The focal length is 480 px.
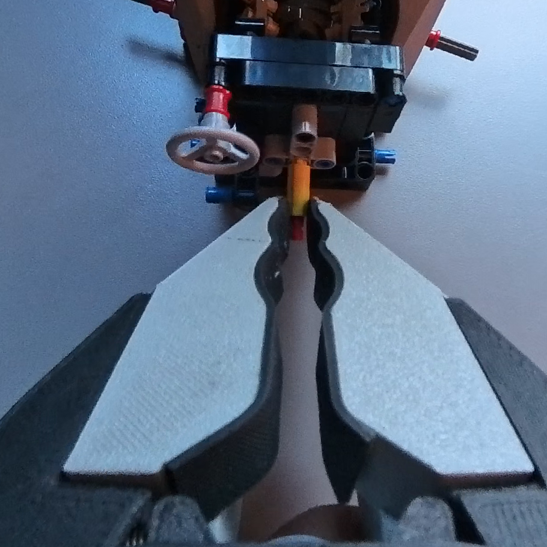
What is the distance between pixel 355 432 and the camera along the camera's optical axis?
0.07 meters

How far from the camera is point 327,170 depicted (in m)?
0.16

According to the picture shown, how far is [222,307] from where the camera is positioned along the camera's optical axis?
0.308 feet

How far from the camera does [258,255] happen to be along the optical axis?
107mm

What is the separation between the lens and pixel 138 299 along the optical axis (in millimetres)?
97

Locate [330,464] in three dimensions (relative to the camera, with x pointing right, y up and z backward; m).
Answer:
(0.010, -0.030, -0.078)

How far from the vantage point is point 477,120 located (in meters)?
0.18

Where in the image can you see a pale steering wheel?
(213, 166)

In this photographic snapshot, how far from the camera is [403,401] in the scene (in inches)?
2.92

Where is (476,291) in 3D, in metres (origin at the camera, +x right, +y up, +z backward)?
(0.071, -0.006, -0.163)

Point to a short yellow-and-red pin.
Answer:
[297,195]

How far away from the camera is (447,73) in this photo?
0.18 meters
